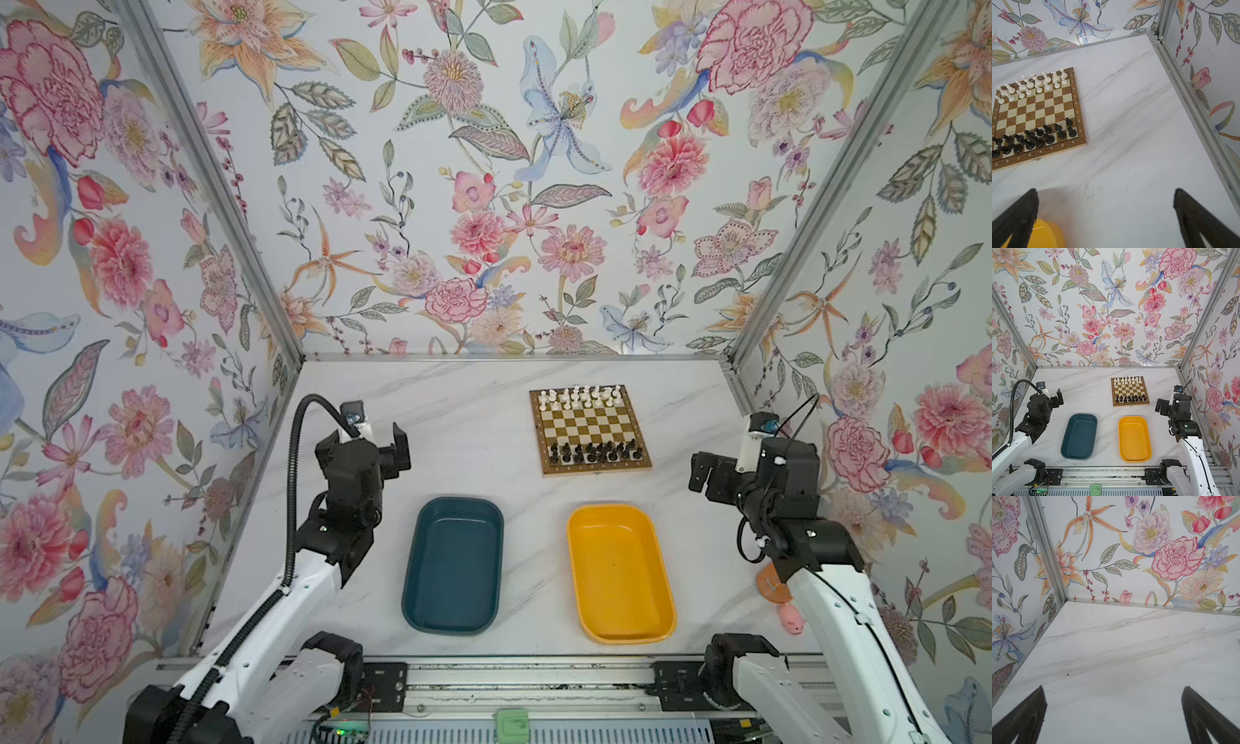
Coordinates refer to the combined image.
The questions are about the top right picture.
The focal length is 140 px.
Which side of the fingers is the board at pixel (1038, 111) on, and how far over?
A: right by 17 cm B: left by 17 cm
B
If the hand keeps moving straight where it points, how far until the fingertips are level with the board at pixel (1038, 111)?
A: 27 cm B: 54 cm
A
